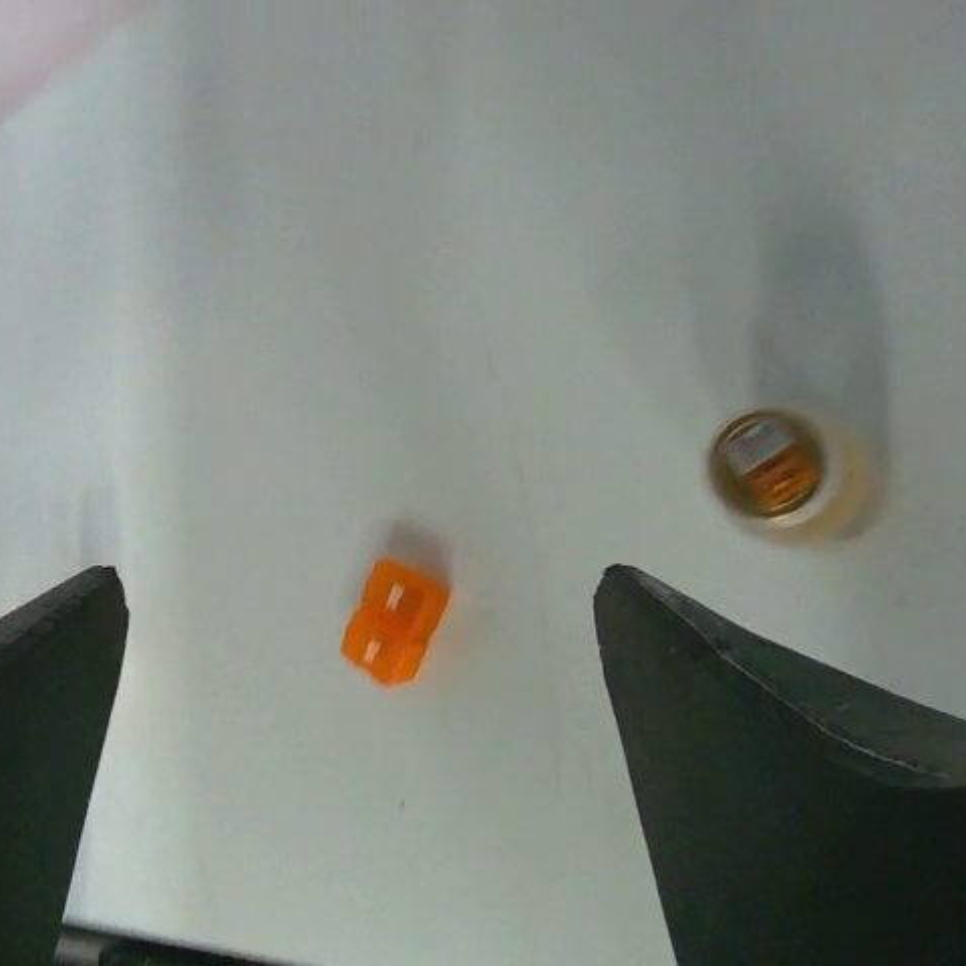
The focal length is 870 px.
The width across the orange container works out to 4.0 cm.
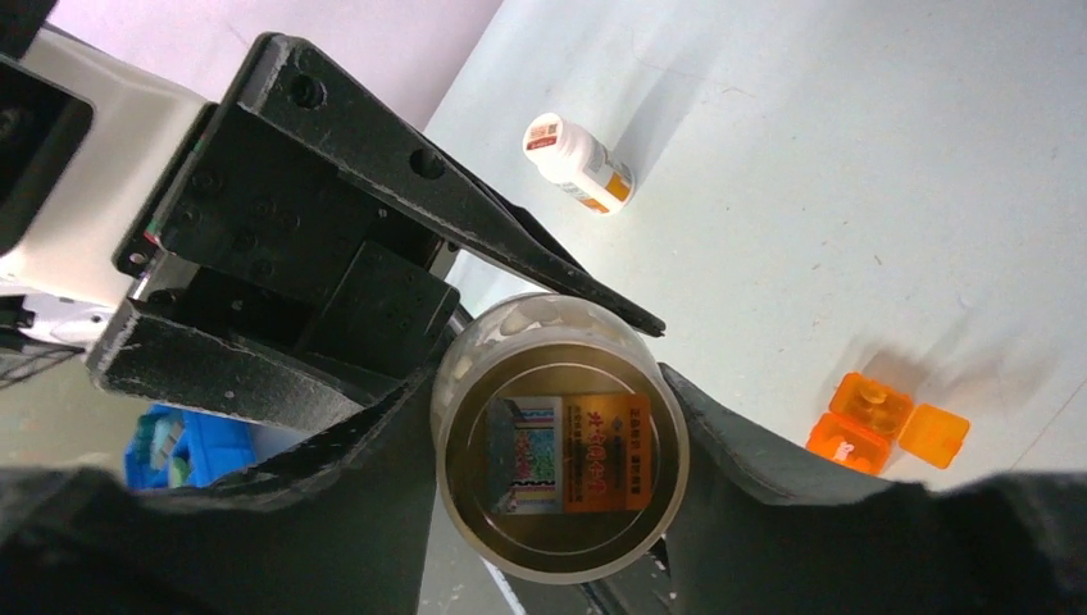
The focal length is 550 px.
The width across the white pill bottle works out to 4.8 cm.
